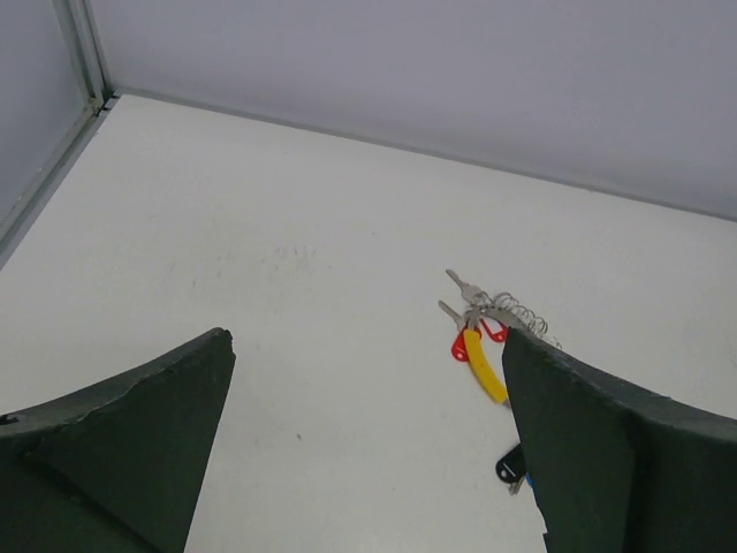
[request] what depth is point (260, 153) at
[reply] ~58.4 centimetres
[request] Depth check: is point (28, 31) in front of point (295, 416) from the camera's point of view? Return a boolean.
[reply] false
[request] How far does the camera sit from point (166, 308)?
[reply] ~42.7 centimetres
